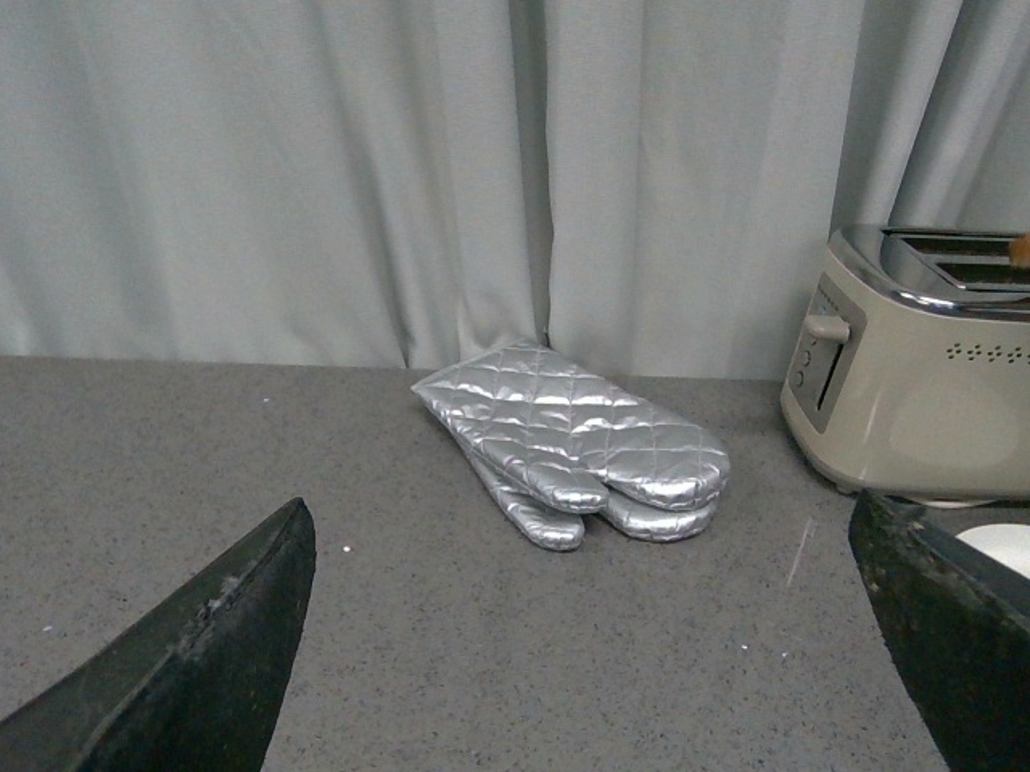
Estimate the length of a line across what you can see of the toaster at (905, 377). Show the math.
Physical size: about 23.5 cm
Edge pixels: (905, 229), (905, 496)
Apparent size = 496 - 229 = 267 px
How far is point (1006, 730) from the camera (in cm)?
7.2
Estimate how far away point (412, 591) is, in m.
0.446
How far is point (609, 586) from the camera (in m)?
0.456
